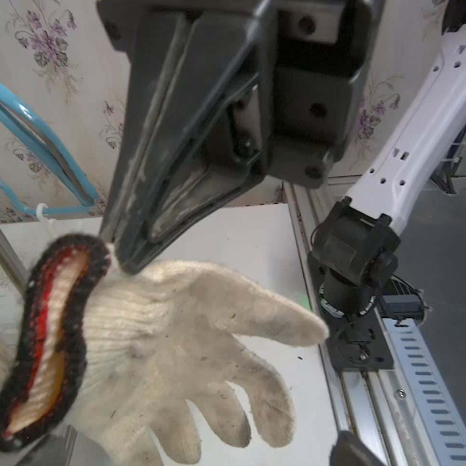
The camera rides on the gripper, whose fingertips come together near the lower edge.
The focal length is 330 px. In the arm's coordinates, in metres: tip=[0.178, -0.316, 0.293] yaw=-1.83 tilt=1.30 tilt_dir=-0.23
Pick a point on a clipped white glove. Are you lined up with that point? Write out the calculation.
Clipped white glove: at (154, 328)
Where the gripper would land if it went straight down: below the image
Gap right in the image: about -0.018 m
Gap up in the image: about 0.046 m
Image right, in the arm's axes = (cos(yaw), sin(yaw)) = (cos(-1.83), sin(-1.83)) = (-0.256, -0.967)
Image up, in the arm's axes = (-sin(yaw), cos(yaw)) = (0.967, -0.256)
Move = gap right * image right + gap up * image up = -0.018 * (-0.256, -0.967) + 0.046 * (0.967, -0.256) = (0.049, 0.006) m
Target = tip + move = (0.178, -0.316) + (0.049, 0.006) = (0.227, -0.310) m
Length of the move = sqrt(0.049^2 + 0.006^2) = 0.049 m
Lined up (within 0.02 m)? 0.049 >= 0.02, so no
